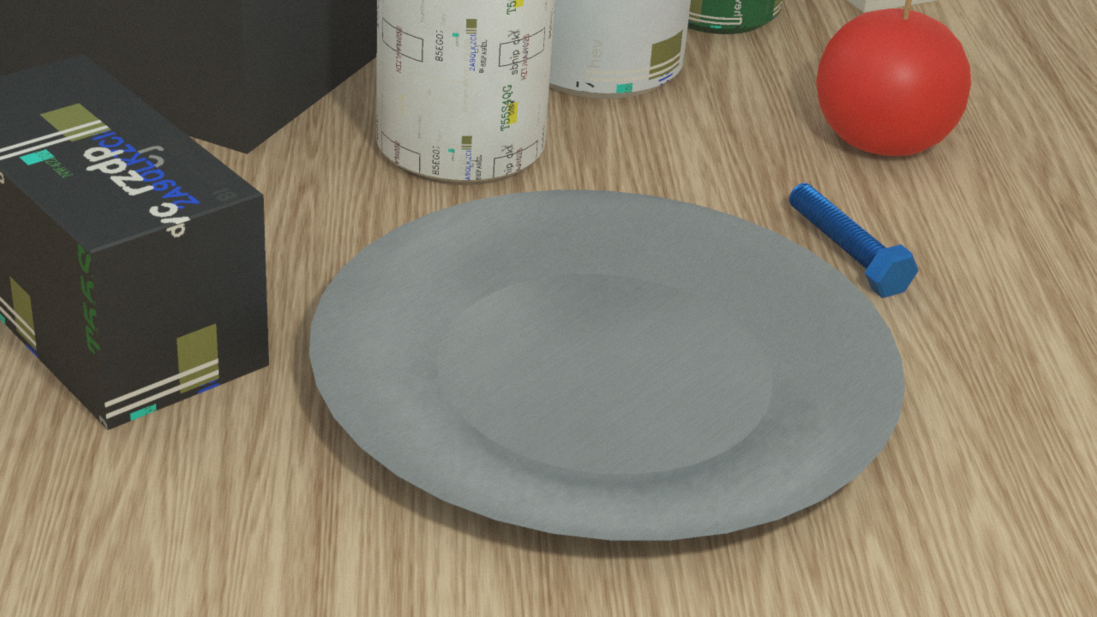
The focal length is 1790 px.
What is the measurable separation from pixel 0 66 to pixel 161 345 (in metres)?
0.265

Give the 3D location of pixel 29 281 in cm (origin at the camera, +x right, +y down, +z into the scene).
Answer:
(-18.0, -0.9, 62.4)

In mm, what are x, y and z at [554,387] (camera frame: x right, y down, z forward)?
(2, 28, 642)

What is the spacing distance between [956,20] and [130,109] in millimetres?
467

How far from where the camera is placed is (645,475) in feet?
1.982

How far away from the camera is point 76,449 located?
60.4 cm

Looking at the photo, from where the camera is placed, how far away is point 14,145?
2.045ft

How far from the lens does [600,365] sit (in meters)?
0.655

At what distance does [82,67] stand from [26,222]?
0.299 feet

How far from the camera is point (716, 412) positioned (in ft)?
2.087

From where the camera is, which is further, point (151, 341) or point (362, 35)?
point (362, 35)

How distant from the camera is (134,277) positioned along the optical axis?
1.930 ft

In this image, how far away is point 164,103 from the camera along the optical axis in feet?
2.559

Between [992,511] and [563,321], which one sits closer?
[992,511]

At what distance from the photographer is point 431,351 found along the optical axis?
25.76 inches

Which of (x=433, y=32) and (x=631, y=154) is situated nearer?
(x=433, y=32)

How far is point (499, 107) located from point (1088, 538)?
29.4 cm
